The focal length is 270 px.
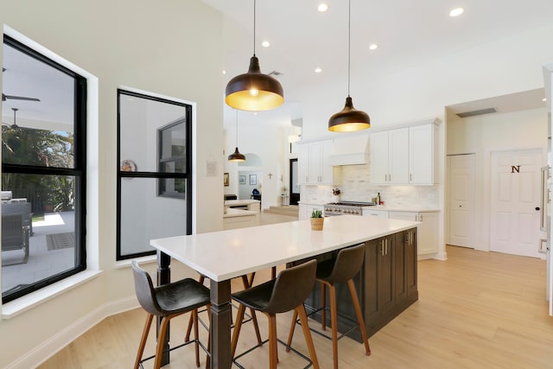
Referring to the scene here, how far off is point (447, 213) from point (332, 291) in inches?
199

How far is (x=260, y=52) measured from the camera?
182 inches

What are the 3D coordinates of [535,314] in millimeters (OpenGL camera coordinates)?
(2658, -1340, -2809)

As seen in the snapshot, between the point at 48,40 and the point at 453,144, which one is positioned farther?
the point at 453,144

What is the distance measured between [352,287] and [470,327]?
1.38 meters

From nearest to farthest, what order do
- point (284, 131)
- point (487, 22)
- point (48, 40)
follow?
point (48, 40) < point (487, 22) < point (284, 131)

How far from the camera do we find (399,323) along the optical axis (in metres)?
2.65

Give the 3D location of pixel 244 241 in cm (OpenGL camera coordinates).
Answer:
(-24, -44, -212)

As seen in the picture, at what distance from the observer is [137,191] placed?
3.12m

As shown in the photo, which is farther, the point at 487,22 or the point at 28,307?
the point at 487,22

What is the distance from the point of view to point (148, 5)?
293cm

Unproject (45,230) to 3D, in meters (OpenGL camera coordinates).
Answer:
(-1.97, -0.39, -2.34)

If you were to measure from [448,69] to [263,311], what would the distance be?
5.16m

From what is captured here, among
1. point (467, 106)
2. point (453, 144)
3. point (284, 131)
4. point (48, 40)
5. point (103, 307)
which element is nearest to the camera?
point (48, 40)

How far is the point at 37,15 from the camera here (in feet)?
6.72

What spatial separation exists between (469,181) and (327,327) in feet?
15.8

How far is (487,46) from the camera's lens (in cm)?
429

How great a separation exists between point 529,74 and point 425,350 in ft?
13.7

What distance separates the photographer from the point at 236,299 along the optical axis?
1.73m

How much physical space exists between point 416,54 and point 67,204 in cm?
538

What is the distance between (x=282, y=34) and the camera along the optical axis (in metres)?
4.08

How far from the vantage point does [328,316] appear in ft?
8.57

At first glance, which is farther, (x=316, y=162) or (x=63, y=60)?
(x=316, y=162)
